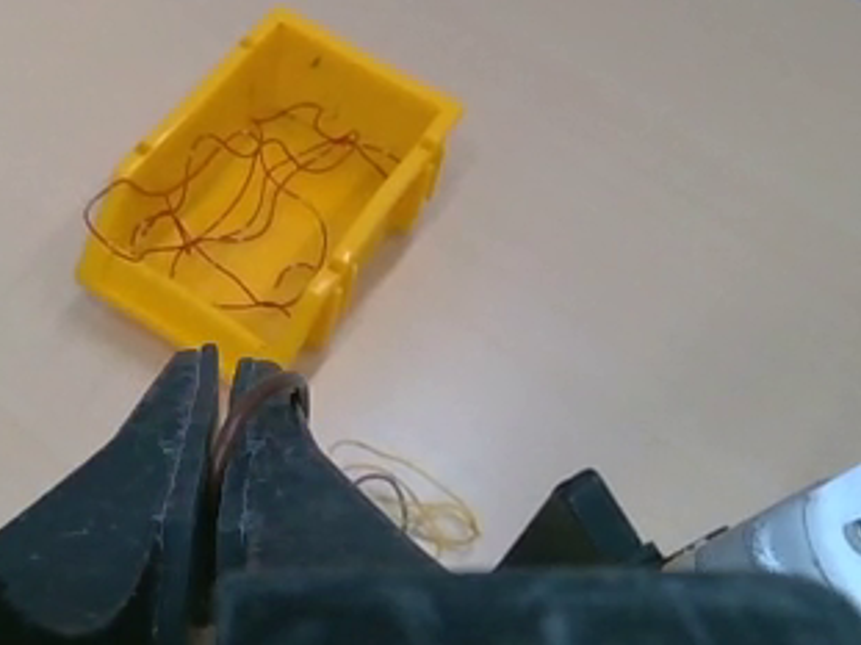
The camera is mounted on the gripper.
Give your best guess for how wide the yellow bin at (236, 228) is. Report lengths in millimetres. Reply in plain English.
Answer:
The real-world width of the yellow bin at (236, 228) is close to 122mm.
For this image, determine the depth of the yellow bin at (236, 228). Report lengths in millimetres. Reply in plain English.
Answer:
Looking through the camera, the yellow bin at (236, 228) is about 598mm away.
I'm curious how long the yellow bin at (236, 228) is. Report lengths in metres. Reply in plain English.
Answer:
The maximum extent of the yellow bin at (236, 228) is roughly 0.181m.
